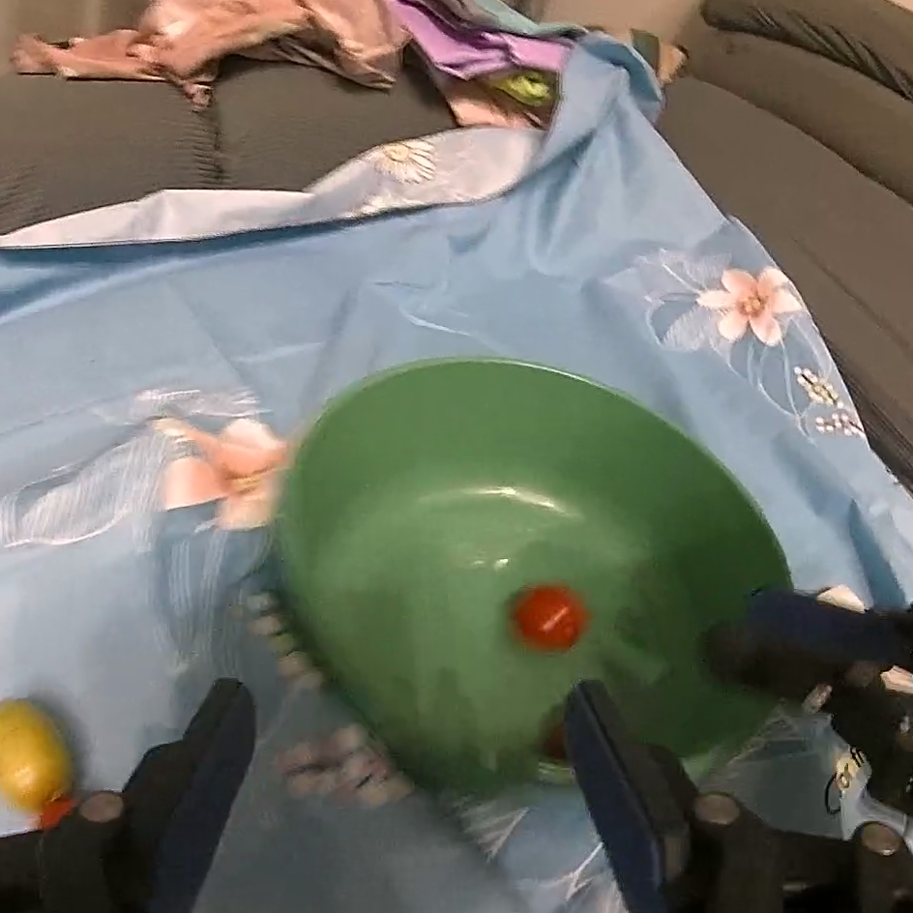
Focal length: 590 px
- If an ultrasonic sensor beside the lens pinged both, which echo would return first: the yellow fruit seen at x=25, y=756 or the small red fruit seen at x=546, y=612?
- the yellow fruit
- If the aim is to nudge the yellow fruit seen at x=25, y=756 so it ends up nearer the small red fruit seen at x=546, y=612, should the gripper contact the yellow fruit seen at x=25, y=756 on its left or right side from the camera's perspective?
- left
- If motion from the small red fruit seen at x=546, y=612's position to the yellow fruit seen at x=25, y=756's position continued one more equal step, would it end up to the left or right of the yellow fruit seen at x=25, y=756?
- left
